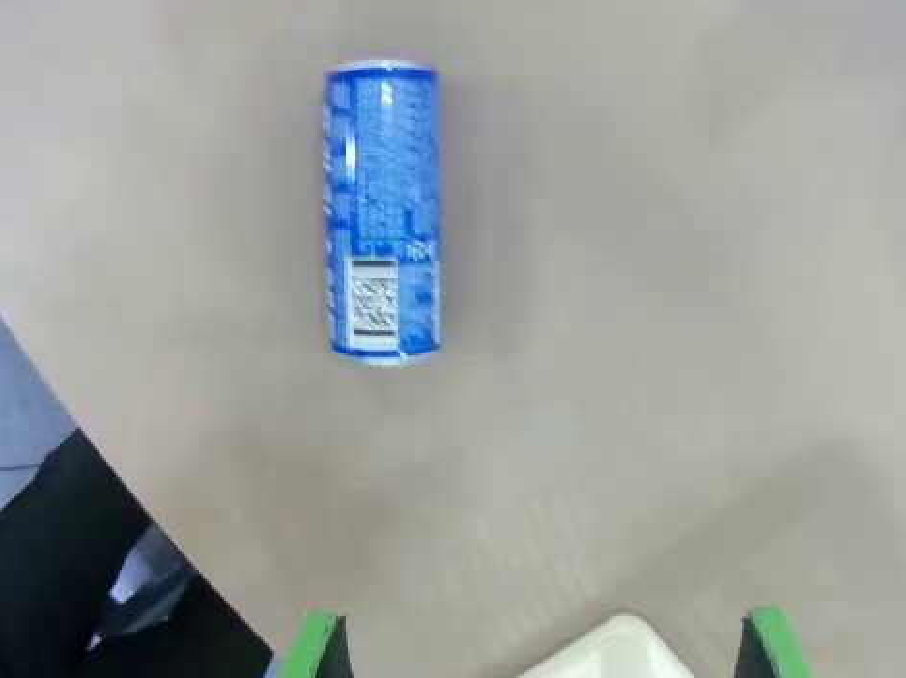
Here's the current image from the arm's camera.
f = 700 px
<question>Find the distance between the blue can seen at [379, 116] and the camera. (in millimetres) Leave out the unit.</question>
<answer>273</answer>
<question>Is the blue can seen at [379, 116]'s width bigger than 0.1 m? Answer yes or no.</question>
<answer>no</answer>
